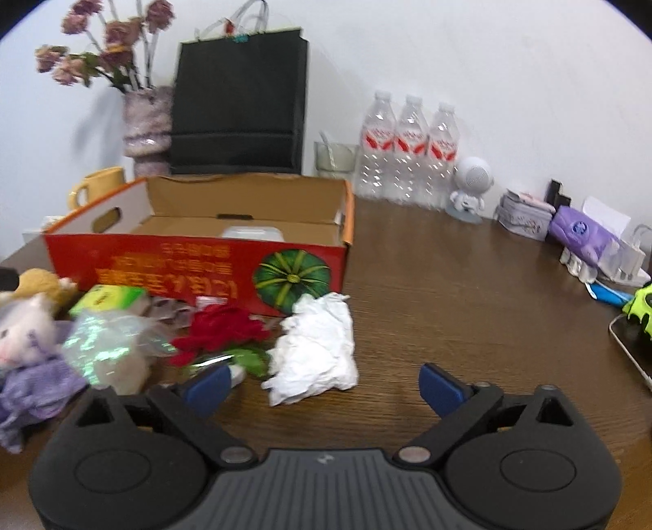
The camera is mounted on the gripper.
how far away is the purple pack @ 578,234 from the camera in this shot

About 38.6 centimeters.

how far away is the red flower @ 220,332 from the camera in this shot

About 17.1 centimeters.

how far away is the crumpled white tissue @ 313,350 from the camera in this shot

About 18.5 centimeters.

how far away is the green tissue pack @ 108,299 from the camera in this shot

About 21.7 centimeters.

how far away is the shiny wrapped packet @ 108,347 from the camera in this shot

About 13.8 centimeters.

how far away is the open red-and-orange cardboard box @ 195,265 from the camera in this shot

About 22.6 centimeters.

